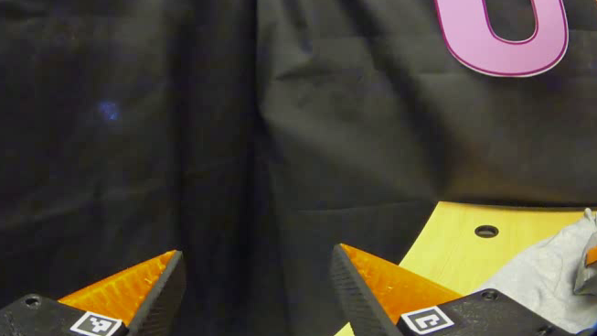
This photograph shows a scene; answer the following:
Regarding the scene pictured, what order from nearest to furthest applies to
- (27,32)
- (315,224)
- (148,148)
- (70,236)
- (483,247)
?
(27,32) → (70,236) → (148,148) → (483,247) → (315,224)

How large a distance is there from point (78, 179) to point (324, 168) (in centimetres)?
50.6

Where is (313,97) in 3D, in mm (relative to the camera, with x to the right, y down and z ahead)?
(34, -173, 624)

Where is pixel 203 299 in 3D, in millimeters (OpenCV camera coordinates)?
(-171, 300, 501)

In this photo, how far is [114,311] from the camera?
0.254 feet

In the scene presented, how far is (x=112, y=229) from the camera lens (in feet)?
1.041

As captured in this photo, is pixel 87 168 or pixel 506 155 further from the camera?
pixel 506 155

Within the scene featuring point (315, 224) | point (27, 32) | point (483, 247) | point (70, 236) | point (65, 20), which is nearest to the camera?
point (27, 32)

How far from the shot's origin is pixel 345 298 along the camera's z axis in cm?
12.5

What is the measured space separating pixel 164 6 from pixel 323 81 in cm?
37.8

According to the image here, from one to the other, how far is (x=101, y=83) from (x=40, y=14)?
0.126 meters

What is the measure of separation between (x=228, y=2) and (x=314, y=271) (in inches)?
30.22

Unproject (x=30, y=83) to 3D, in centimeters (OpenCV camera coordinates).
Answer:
(-27.3, -8.7, 19.4)

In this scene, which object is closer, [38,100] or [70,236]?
[38,100]

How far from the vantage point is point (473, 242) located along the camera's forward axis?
48.6 cm

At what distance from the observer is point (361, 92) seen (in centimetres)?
60.2

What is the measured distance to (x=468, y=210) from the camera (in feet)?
1.977

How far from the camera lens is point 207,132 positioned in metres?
0.458

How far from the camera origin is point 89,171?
0.917ft

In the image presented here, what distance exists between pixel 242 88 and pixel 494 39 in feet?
1.719

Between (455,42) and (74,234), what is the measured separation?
0.721 metres

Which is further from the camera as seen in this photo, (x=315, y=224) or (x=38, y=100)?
(x=315, y=224)

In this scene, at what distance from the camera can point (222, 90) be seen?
47.7 centimetres
